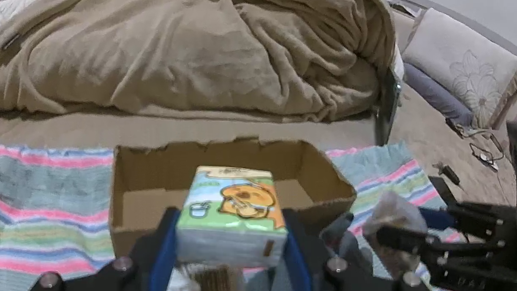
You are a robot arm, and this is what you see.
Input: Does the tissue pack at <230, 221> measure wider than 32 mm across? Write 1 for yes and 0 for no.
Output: 1
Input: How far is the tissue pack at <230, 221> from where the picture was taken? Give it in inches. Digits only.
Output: 3.9
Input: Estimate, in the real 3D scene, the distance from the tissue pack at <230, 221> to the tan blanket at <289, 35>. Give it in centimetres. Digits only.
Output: 48.8
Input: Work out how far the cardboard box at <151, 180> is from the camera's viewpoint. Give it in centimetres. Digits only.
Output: 30.6
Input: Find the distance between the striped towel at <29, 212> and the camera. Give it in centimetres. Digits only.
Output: 26.1
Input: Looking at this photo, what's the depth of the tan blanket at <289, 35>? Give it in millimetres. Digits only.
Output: 488
